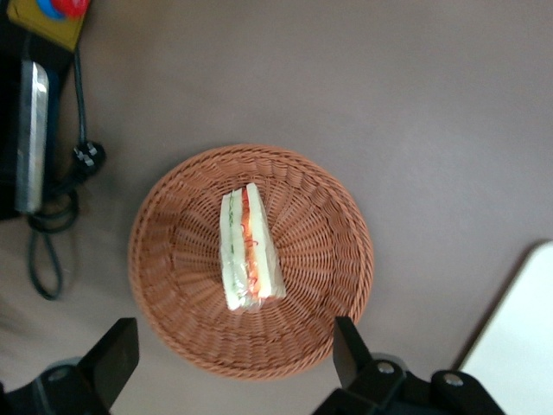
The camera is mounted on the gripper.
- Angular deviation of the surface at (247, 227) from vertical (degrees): 46
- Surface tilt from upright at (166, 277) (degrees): 39
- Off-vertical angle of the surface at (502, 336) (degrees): 89
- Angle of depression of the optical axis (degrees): 82
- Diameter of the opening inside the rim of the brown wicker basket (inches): 10.8
